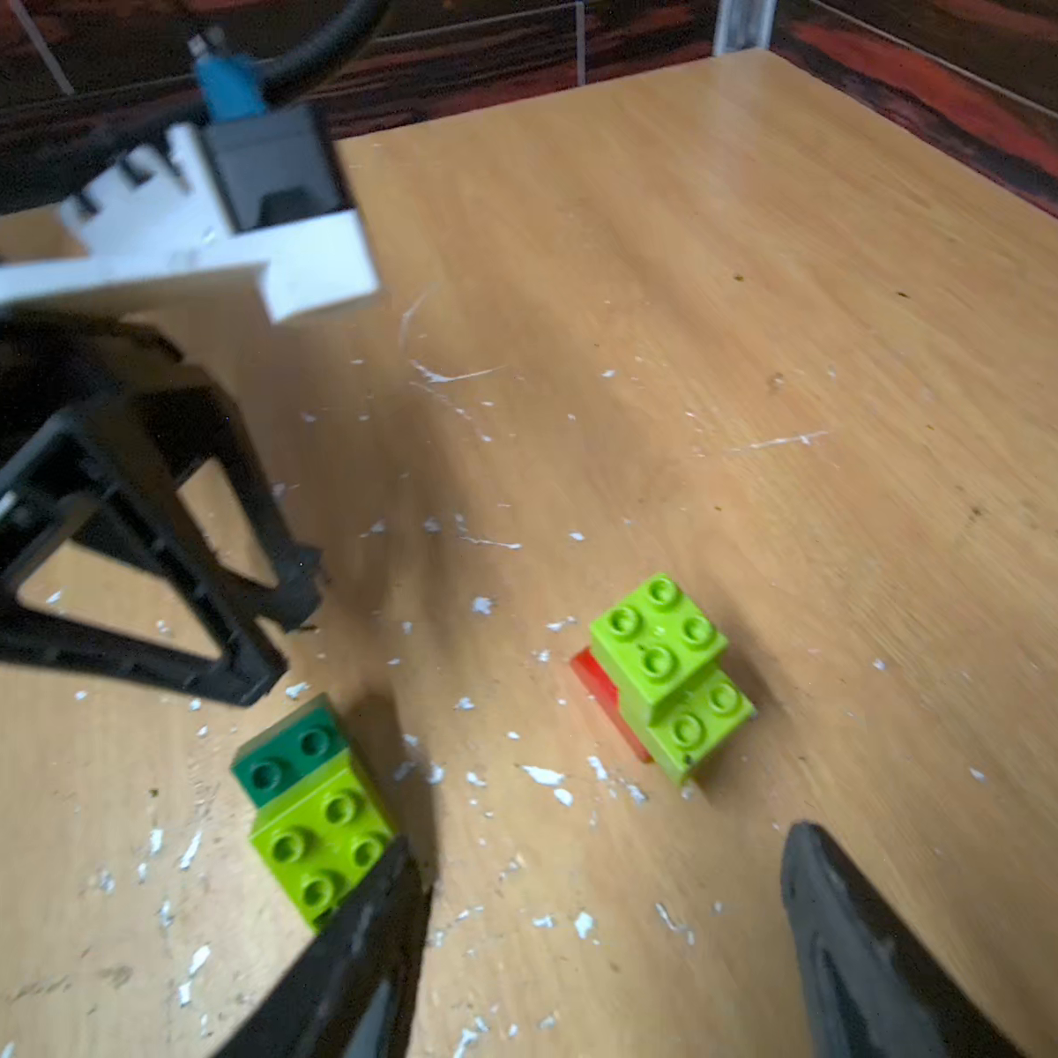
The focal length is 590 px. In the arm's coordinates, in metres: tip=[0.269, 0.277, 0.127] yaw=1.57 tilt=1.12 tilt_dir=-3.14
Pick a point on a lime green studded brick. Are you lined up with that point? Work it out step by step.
Lime green studded brick: pixel (320, 831)
Going straight down, the gripper lands at: (596, 938)
Error right in the picture ≈ -0.085 m
Error up in the picture ≈ 0.022 m
Picture right, in the arm's axes = (cos(yaw), sin(yaw)) = (cos(1.57), sin(1.57)) = (0.001, 1.000)
Picture up, in the arm's axes = (-sin(yaw), cos(yaw)) = (-1.000, 0.001)
Move = error right × picture right + error up × picture up = -0.085 × (0.001, 1.000) + 0.022 × (-1.000, 0.001) = (-0.022, -0.085) m
New position = tip + move = (0.269, 0.277) + (-0.022, -0.085) = (0.247, 0.192) m
Length of the move = √((-0.022)² + (-0.085)²) = 0.088 m
Lined up (within 0.02 m)? 0.088 ≥ 0.02, so no
